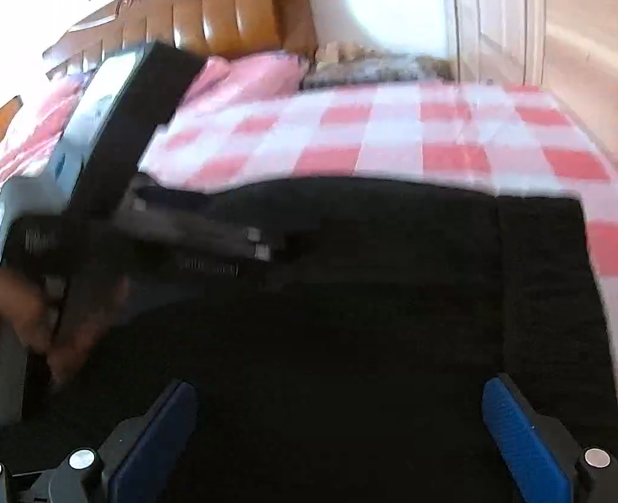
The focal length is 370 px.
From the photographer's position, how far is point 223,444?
13.1cm

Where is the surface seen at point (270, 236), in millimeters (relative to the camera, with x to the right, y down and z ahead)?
(-21, -9, 206)

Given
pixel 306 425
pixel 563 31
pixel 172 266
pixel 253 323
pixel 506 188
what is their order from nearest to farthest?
pixel 306 425 < pixel 172 266 < pixel 253 323 < pixel 506 188 < pixel 563 31

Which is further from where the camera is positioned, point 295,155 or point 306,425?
point 295,155

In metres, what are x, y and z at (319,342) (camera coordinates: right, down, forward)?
(0.004, 0.039, 0.158)

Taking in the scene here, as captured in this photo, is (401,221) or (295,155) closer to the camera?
(401,221)

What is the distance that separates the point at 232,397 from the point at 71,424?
0.098 m

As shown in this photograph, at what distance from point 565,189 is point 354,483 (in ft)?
0.818

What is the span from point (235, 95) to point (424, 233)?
40.38 inches

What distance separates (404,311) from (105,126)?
0.486ft

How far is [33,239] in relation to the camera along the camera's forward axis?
111 mm

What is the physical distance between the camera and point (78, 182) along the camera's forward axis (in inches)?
4.78

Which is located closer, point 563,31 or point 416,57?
point 563,31

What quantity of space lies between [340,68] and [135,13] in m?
1.147

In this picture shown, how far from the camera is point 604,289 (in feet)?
0.519

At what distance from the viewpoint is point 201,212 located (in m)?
0.253

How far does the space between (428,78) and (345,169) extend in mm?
1192

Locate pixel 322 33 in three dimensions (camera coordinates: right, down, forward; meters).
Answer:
(0.043, -1.036, 1.539)

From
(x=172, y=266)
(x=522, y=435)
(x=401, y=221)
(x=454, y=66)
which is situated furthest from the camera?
(x=454, y=66)

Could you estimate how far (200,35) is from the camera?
58.01 inches

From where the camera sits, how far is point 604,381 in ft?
0.349

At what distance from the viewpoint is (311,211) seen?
0.220m

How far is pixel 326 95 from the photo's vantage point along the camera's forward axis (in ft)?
1.518
